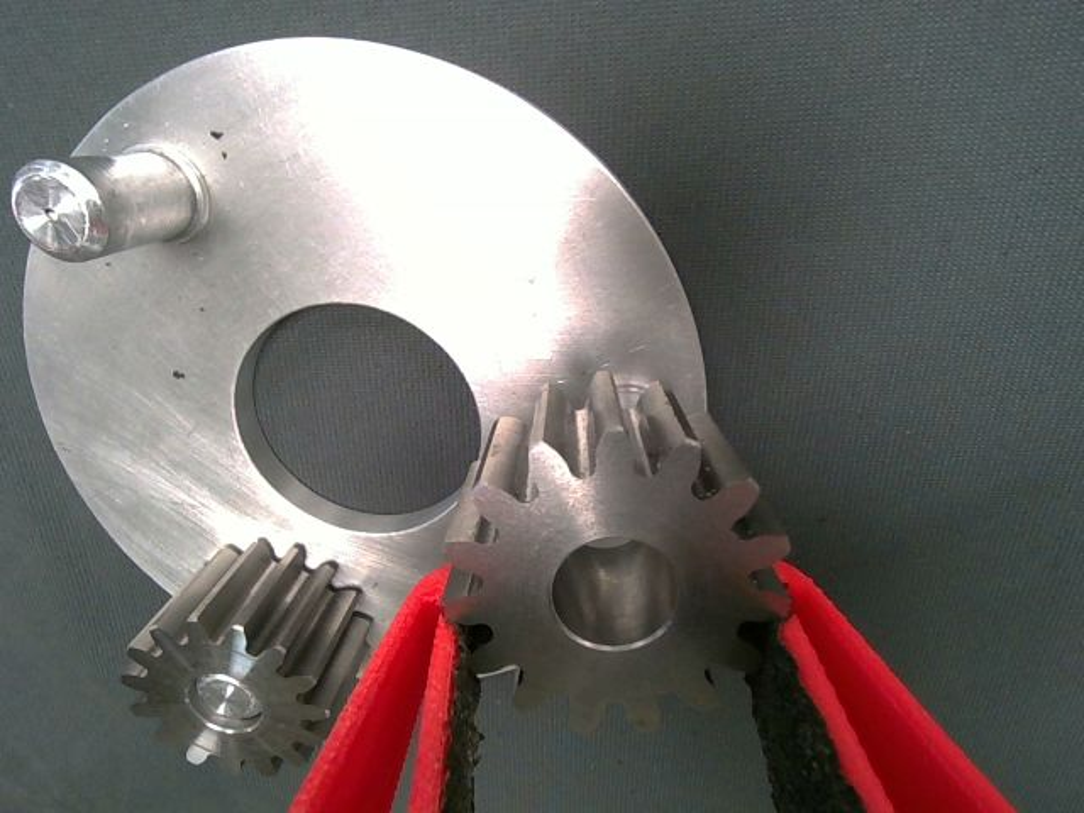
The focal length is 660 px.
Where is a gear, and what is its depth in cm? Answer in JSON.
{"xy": [566, 508], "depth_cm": 7.3}
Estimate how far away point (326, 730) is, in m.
0.129
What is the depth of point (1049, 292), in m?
0.112
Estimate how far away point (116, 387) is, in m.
0.129
